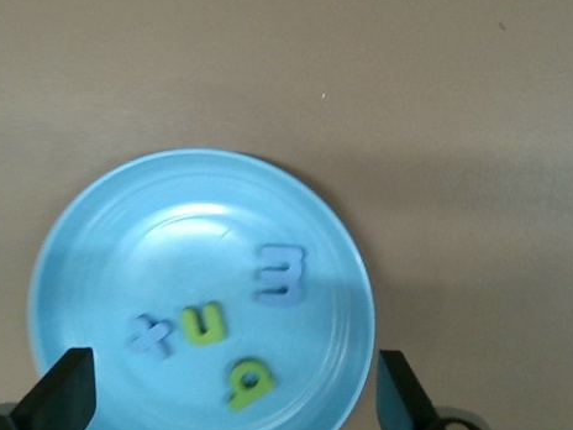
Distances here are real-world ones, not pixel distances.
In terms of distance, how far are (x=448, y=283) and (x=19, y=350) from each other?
10.81 inches

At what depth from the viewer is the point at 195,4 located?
0.917 feet

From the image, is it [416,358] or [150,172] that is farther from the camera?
[416,358]

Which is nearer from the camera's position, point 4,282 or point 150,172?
point 150,172

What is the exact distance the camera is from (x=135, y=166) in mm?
266

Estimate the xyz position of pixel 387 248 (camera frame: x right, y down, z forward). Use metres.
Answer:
(0.060, 0.020, 0.291)

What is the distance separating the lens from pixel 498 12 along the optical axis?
0.275 metres

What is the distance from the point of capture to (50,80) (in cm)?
28.7

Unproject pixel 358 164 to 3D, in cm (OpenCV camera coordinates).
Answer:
(4.3, -3.0, 28.6)

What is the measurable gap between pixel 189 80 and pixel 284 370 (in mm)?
185

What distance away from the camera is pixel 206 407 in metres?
0.300

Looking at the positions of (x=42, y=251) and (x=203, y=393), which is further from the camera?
(x=203, y=393)

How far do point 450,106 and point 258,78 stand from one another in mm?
114

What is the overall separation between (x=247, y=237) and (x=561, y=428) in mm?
221

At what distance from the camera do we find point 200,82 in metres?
0.284

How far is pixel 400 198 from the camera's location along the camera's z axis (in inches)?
11.33

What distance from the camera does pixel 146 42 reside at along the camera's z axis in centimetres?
28.3

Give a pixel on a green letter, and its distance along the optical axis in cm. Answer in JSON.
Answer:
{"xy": [251, 382], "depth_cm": 29.6}
